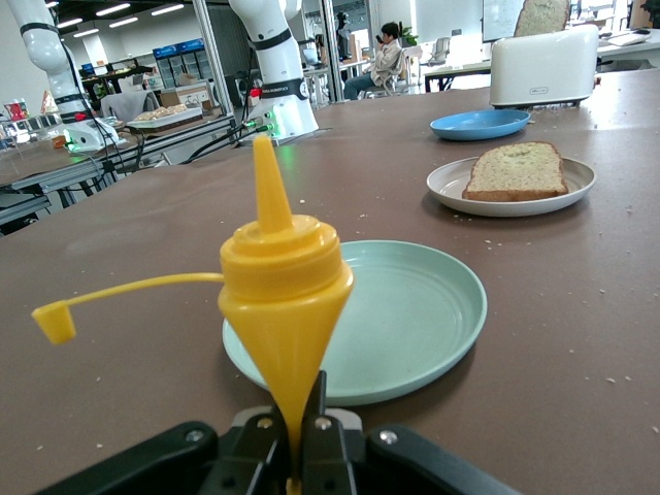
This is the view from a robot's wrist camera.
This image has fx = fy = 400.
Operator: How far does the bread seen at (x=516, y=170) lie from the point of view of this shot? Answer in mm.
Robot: 512 mm.
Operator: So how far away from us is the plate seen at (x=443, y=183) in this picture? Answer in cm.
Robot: 55.9 cm.
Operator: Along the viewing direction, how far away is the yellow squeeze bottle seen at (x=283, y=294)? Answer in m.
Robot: 0.111 m.
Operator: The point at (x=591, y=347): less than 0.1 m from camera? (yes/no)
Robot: No.
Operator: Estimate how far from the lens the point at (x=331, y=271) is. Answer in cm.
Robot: 11.8 cm.
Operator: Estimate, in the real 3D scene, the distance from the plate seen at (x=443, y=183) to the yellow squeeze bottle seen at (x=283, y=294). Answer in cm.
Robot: 49.0 cm.
